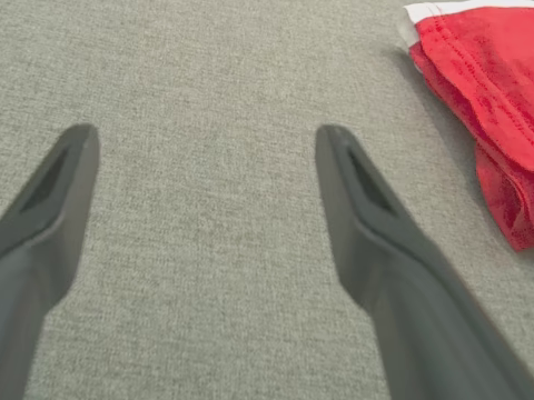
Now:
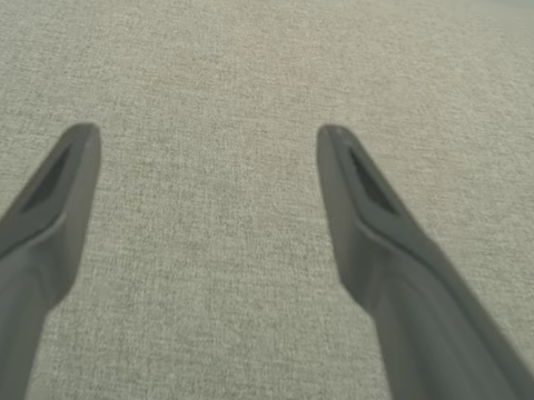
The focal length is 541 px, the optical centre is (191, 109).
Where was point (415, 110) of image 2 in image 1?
[347, 88]
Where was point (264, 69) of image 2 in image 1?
[196, 38]
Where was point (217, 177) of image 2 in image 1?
[130, 148]
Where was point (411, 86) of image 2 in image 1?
[347, 63]
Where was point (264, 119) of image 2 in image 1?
[188, 89]
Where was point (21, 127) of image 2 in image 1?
out of view
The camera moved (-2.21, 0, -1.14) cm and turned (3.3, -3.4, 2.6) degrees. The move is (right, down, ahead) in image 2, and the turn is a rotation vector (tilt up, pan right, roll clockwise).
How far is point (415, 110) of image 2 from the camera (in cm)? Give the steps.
Same point in image 1: (347, 88)
Lens distortion: small
With the camera's turn undone = (347, 88) rotated by (-3.3, 3.4, -2.6) degrees = (382, 111)
Shift in x = 382 - 415 = -33 px
Pixels from centre = 382 - 191 = 191 px
Depth = (focal length × move right - pixels from centre × move ahead) / shift = (541 × (-2.21) - 191 × (-1.14)) / (-33) = (-1195.61 - (-217.74)) / (-33) = -977.87 / (-33) = 29.6 cm
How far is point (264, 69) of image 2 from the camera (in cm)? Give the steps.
Same point in image 1: (196, 38)
Lens distortion: small
With the camera's turn undone = (196, 38) rotated by (-3.3, 3.4, -2.6) degrees = (226, 68)
Shift in x = 226 - 264 = -38 px
Pixels from centre = 226 - 191 = 35 px
Depth = (focal length × move right - pixels from centre × move ahead) / shift = (541 × (-2.21) - 35 × (-1.14)) / (-38) = (-1195.61 - (-39.9)) / (-38) = -1155.71 / (-38) = 30.4 cm
